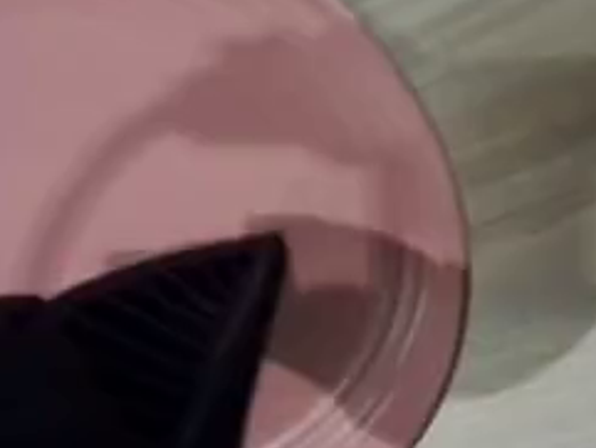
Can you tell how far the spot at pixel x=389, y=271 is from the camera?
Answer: 19.3cm
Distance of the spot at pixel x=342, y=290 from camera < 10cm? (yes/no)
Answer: no
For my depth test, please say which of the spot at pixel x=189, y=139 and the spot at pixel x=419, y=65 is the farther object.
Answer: the spot at pixel x=419, y=65
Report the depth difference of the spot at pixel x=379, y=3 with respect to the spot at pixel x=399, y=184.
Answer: 14.6cm
